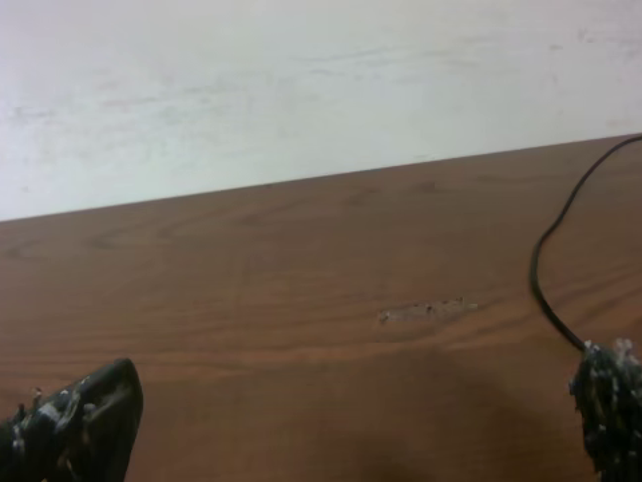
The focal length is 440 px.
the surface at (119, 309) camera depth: 0.43 metres
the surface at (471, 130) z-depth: 0.58 metres
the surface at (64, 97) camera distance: 0.57 metres
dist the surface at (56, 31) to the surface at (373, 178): 0.42 metres
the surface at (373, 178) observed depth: 0.58 metres
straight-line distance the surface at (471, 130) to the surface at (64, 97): 0.53 metres
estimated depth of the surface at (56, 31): 0.53 metres
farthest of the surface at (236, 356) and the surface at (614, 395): the surface at (236, 356)
